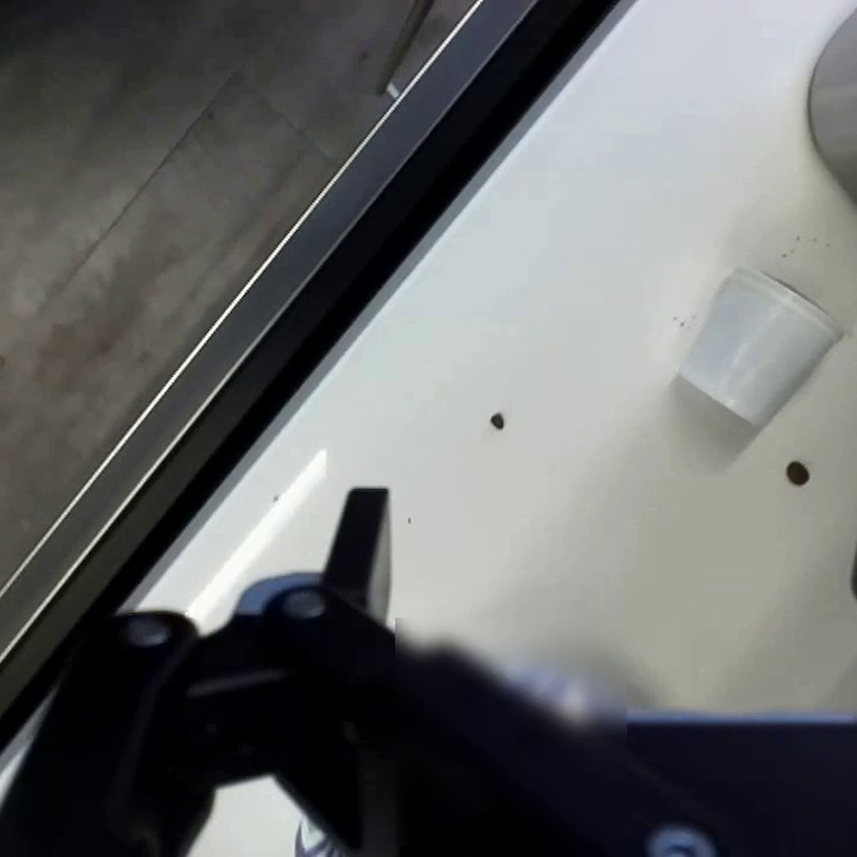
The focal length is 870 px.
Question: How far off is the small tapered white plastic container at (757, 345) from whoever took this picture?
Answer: 30.4 centimeters

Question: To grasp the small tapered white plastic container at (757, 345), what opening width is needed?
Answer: 4.3 centimeters

